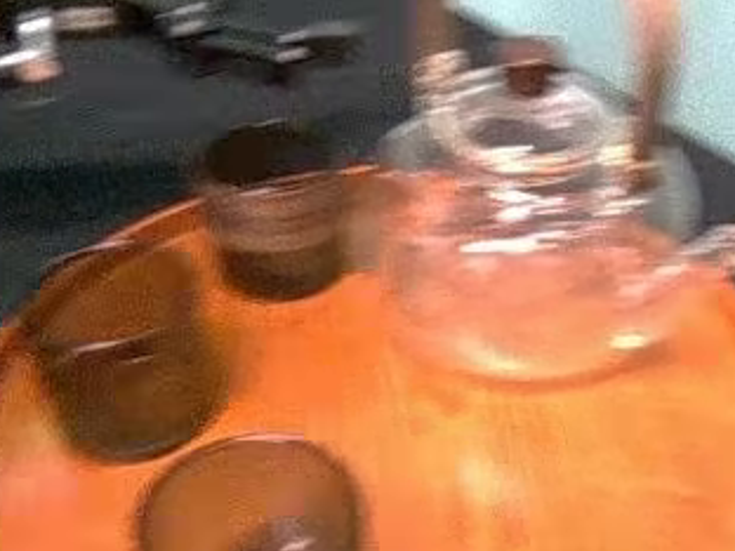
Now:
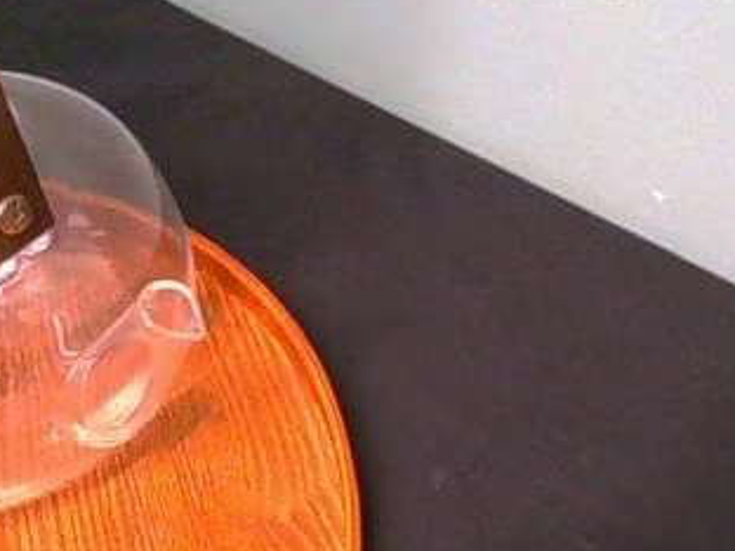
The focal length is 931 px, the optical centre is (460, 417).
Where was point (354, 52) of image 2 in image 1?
out of view
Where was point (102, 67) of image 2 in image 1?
hidden
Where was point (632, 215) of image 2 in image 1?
out of view
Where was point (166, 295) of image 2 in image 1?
[733, 232]
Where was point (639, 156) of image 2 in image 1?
out of view
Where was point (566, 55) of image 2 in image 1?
out of view
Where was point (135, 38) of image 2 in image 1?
hidden
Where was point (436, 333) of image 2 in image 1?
out of view
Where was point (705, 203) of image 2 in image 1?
out of view
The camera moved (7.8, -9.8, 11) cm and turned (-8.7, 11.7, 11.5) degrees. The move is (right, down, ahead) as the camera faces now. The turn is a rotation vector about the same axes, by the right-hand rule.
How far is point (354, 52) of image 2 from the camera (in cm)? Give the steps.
Same point in image 1: out of view, so can't triangulate
Depth by eye: about 40.7 cm
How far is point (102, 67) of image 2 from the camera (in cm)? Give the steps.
Same point in image 1: hidden, so can't triangulate
Depth by eye: about 43.4 cm
